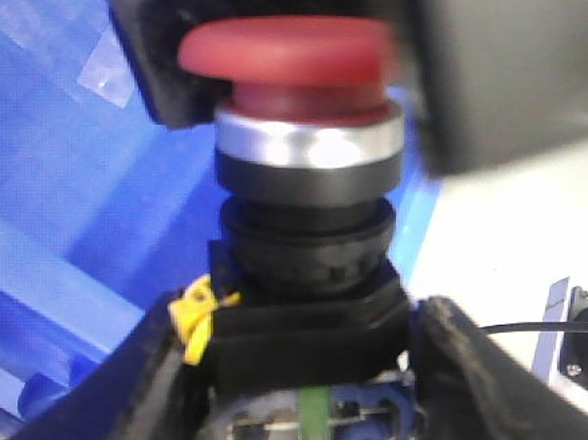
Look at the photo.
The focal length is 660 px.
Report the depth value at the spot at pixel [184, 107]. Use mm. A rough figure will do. ~106 mm
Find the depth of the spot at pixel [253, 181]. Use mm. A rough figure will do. ~99 mm
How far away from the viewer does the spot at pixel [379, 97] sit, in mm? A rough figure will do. ~100 mm
